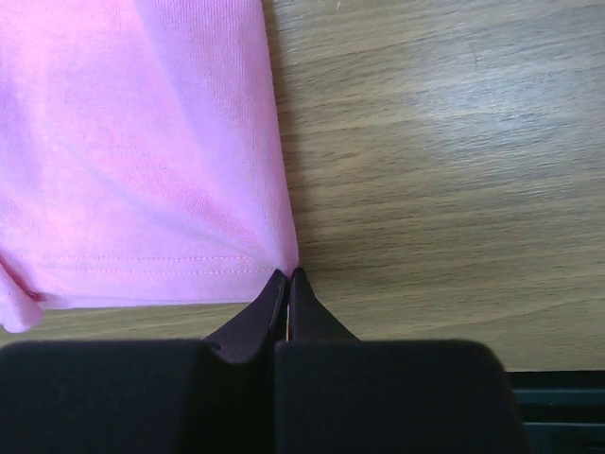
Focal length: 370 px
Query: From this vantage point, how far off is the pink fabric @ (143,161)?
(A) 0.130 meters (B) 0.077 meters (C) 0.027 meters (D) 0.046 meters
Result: A
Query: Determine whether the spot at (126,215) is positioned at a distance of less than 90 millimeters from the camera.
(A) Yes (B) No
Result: B
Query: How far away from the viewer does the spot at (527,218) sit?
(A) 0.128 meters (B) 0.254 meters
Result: A
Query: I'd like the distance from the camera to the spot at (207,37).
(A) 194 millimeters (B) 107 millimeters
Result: B
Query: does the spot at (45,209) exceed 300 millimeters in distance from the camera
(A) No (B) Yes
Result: A
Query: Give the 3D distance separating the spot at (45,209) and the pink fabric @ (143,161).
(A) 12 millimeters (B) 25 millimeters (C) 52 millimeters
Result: C
